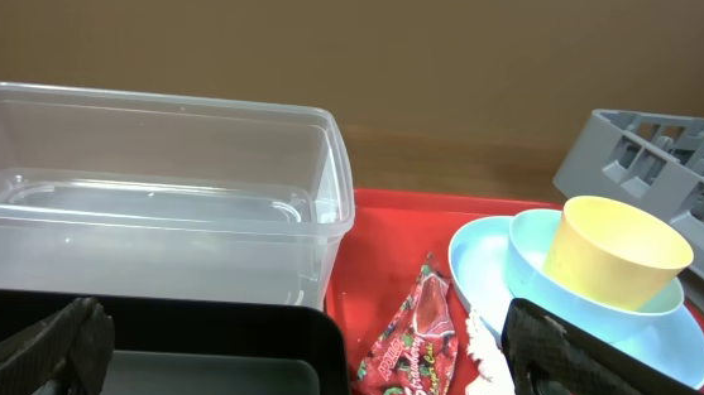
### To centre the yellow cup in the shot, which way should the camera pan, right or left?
Right

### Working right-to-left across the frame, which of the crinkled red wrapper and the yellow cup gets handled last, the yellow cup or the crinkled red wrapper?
The crinkled red wrapper

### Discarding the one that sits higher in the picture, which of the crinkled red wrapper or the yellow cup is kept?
The crinkled red wrapper

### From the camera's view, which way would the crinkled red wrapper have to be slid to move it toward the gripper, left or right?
Left

